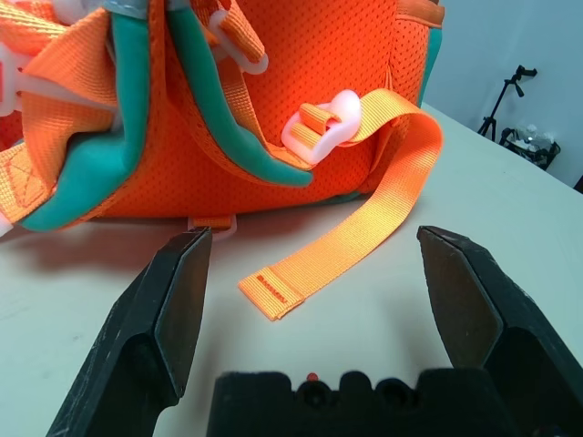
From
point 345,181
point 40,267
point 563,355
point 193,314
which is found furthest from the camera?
point 345,181

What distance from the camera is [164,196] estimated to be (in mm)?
168

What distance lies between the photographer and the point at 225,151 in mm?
134

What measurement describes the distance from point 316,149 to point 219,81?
66 millimetres

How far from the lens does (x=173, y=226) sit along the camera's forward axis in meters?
0.18

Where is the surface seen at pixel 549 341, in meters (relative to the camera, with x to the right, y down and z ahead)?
(0.051, 0.024, 0.069)

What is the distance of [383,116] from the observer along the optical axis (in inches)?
7.46

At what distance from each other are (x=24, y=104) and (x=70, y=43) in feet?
0.11

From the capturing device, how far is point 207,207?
0.593 ft

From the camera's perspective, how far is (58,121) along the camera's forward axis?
0.386 ft

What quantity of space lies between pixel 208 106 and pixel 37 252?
0.353 ft

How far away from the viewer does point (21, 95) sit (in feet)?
0.37

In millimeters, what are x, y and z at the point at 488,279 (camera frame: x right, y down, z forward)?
(49, 15, 85)

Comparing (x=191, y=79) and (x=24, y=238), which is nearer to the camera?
(x=191, y=79)

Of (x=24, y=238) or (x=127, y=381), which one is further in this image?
(x=24, y=238)

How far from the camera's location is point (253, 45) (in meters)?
0.12

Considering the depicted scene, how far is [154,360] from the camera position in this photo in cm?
7.6

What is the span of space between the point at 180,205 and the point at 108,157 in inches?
2.25

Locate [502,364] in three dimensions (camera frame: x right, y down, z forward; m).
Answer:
(0.047, 0.032, 0.076)

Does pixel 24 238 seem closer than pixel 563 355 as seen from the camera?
No

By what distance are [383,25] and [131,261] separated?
0.569 ft

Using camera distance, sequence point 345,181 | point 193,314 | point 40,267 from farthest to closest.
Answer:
point 345,181, point 40,267, point 193,314
